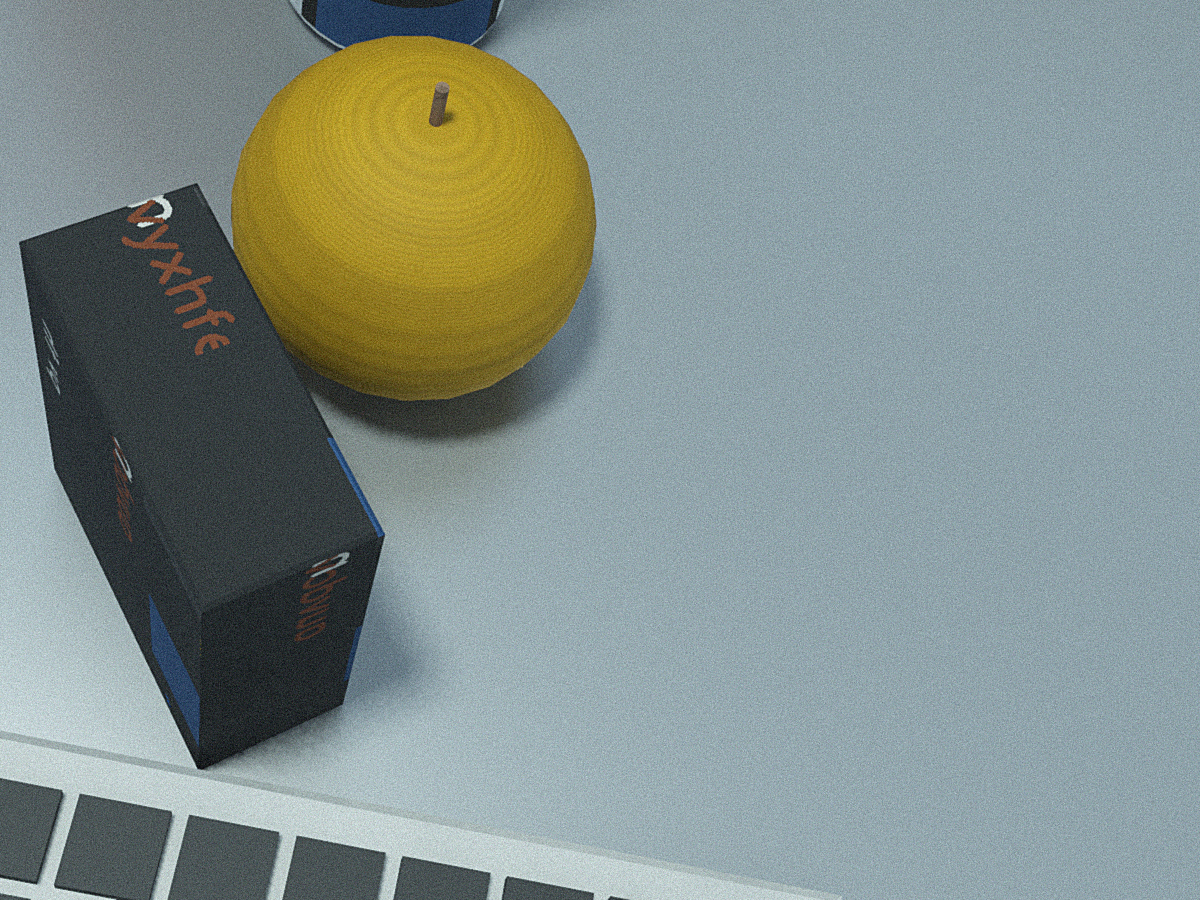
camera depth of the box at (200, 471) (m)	0.27
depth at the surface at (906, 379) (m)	0.40
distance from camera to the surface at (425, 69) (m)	0.33
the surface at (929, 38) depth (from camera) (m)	0.45
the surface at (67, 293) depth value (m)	0.27
